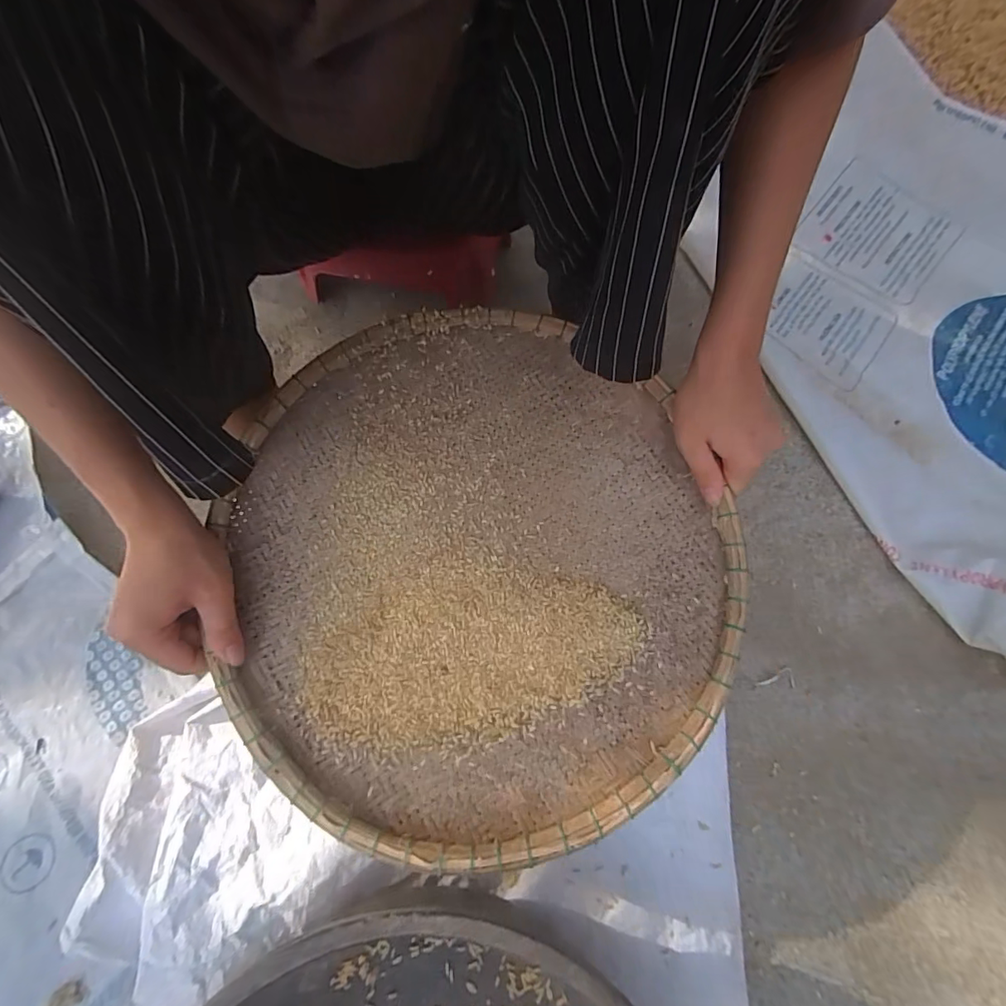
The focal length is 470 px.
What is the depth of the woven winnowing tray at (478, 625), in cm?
34.9
